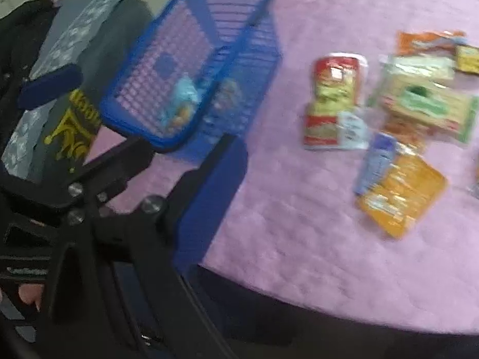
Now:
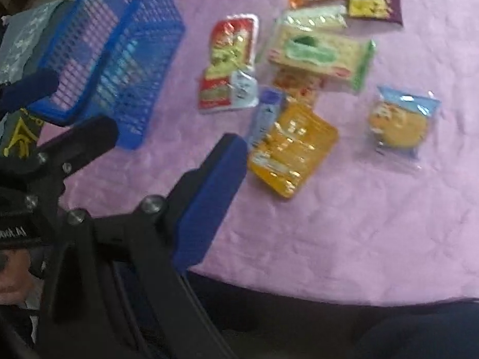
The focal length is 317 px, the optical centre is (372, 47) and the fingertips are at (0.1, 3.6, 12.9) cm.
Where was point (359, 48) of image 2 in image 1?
[466, 103]
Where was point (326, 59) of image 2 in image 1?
[439, 111]
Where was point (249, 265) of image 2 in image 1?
[352, 298]
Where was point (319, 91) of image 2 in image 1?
[429, 140]
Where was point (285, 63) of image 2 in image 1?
[399, 111]
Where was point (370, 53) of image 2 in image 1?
[476, 109]
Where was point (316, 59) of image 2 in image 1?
[430, 110]
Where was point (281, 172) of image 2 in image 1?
[395, 215]
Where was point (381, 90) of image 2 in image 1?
out of view
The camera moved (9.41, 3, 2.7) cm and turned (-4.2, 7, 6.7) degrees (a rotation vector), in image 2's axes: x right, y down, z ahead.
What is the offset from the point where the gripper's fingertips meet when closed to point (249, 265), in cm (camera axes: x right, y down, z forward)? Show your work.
Match in image 1: (352, 298)
Lens distortion: too large to triangulate
Estimated depth ≈ 23.1 cm
Right of the camera ≈ -11.8 cm
Down from the camera ≈ 20.8 cm
Offset = (right, down, depth) − fingertips = (-11.8, 20.8, 23.1) − (0.1, 3.6, 12.9) = (-11.9, 17.2, 10.2) cm
If I closed now, would that point be between the fingertips? no
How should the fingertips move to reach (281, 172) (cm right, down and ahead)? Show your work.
Match in image 1: (395, 215)
Lens distortion: too large to triangulate
Estimated depth ≈ 27.9 cm
Right of the camera ≈ -8.8 cm
Down from the camera ≈ 12.0 cm
Offset = (right, down, depth) − fingertips = (-8.8, 12.0, 27.9) − (0.1, 3.6, 12.9) = (-8.9, 8.4, 15.0) cm
If I closed now, would that point be between the fingertips? no
